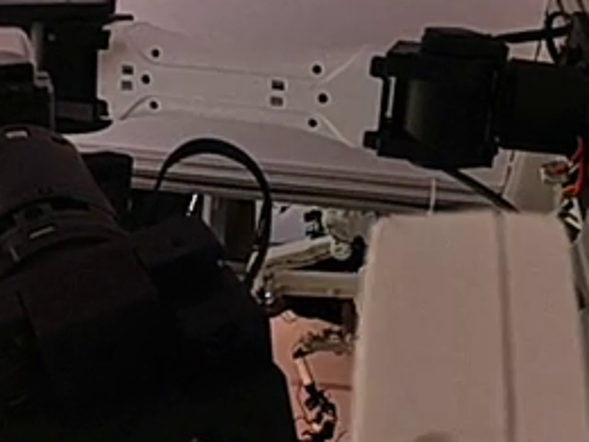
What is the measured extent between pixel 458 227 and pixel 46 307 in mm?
115

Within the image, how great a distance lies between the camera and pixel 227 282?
0.167 meters

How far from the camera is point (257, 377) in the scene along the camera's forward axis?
6.42 inches

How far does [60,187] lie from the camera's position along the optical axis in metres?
0.217

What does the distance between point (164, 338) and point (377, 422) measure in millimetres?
118

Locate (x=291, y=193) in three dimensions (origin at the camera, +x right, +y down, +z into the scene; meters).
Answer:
(-0.004, -0.029, 0.839)

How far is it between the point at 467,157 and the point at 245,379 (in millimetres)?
349

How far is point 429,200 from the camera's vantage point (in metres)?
0.815

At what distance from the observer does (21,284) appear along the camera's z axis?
0.154 metres

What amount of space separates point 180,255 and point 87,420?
0.039 meters

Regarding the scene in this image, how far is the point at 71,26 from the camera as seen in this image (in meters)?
0.486

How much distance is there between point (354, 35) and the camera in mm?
700

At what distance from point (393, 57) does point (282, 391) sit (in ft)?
1.093

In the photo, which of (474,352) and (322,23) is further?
(322,23)

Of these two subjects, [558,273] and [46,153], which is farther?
[46,153]

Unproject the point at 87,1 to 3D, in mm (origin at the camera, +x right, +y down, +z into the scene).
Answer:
(-143, -145, 504)

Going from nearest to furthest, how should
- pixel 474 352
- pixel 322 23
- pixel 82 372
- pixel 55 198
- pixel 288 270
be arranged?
pixel 474 352 < pixel 82 372 < pixel 55 198 < pixel 322 23 < pixel 288 270

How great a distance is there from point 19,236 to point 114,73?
32.8 cm

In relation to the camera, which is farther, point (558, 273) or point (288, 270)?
point (288, 270)

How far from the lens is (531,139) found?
485 millimetres

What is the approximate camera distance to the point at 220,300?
0.163 m

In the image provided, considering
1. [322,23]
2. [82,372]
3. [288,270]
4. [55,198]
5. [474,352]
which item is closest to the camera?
[474,352]

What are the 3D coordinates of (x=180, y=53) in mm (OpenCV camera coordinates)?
(-75, -105, 489)
